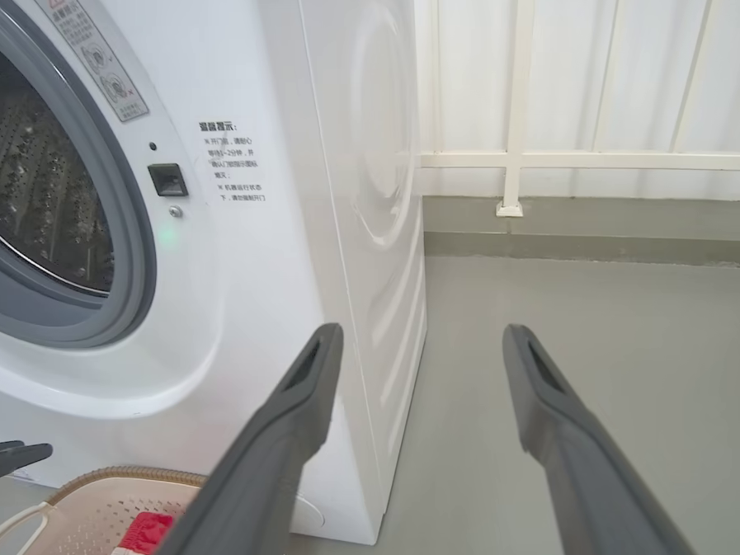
Give me the range from the camera to pixel (23, 277). [centimeters] Roughly is fine.
Answer: About 51 cm.
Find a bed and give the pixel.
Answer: Not in this picture.
Which of the two, pixel (182, 472) or pixel (136, 91), is further from the camera?
Answer: Pixel (182, 472).
For this image, determine the depth of the white railing at (624, 159). [centimeters] Roughly is fine.
Answer: About 106 cm.
